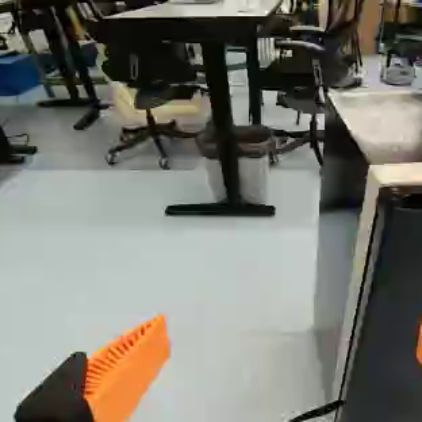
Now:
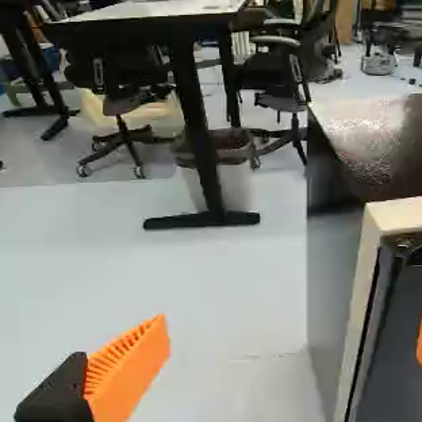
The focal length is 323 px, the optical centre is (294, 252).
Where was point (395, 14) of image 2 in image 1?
[417, 27]
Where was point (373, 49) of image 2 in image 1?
[394, 60]
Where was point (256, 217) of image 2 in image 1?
[271, 209]
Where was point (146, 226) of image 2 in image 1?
[168, 213]
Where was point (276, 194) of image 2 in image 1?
[292, 190]
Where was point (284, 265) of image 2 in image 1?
[295, 254]
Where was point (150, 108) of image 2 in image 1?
[177, 105]
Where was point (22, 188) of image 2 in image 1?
[54, 172]
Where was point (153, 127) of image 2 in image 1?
[178, 123]
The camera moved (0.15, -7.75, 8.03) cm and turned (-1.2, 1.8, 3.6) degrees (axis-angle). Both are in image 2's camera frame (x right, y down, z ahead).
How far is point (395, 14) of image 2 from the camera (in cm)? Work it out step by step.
Match in image 1: (417, 27)
Lens distortion: small
With the camera's turn undone = (417, 27) rotated by (1.2, -1.8, -3.6) degrees = (393, 12)
Shift in x = 393 − 395 = -2 px, too small to triangulate
Depth by eye ≈ 418.6 cm
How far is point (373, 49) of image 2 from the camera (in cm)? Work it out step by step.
Match in image 1: (394, 60)
Lens distortion: small
With the camera's turn undone = (394, 60) rotated by (1.2, -1.8, -3.6) degrees = (372, 47)
Shift in y = 47 − 49 = -2 px, too small to triangulate
Depth by eye ≈ 393.4 cm
